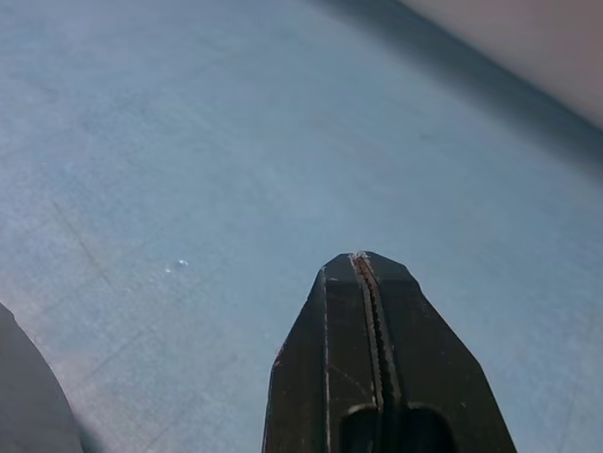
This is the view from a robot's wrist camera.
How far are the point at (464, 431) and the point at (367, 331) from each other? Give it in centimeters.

Somewhere around 1.9 centimeters.

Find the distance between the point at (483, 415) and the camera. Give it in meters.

0.060 meters from the camera.

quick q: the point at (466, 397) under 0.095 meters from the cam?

Yep.

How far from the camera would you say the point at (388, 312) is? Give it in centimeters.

Close to 7.3 centimeters.

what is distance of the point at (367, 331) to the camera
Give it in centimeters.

I'd estimate 7.1 centimeters.

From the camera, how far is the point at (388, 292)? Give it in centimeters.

Roughly 7.7 centimeters from the viewpoint.

